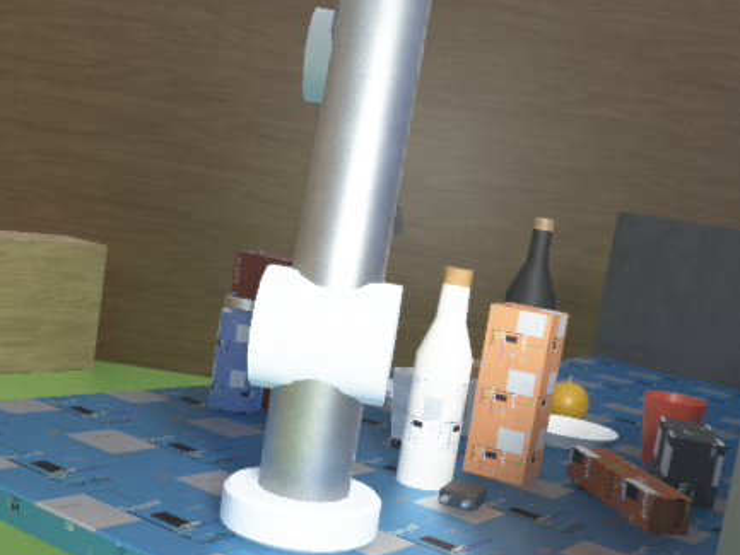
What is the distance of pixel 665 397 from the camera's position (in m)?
1.37

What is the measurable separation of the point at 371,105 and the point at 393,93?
0.02 metres

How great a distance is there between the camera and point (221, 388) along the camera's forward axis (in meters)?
1.25

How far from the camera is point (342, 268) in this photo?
0.83m

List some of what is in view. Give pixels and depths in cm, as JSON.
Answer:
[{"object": "jar", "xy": [233, 359], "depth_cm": 124.5}, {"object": "plug", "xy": [462, 494], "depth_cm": 99.3}, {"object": "bottle", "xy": [438, 390], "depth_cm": 103.7}, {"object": "box", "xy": [515, 391], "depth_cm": 111.7}]

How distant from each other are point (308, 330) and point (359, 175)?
0.14 meters

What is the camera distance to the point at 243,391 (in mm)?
1250

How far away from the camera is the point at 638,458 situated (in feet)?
4.43

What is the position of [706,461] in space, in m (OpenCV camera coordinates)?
(0.387, 0.211, 1.131)

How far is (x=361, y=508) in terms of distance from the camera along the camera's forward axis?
2.737 ft

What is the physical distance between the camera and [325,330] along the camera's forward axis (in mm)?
809

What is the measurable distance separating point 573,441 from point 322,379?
606 millimetres

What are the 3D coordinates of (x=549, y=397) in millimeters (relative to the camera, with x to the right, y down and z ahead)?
(206, 137, 1152)

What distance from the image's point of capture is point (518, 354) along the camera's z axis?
1116 millimetres

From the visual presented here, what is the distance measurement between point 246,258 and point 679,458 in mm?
589
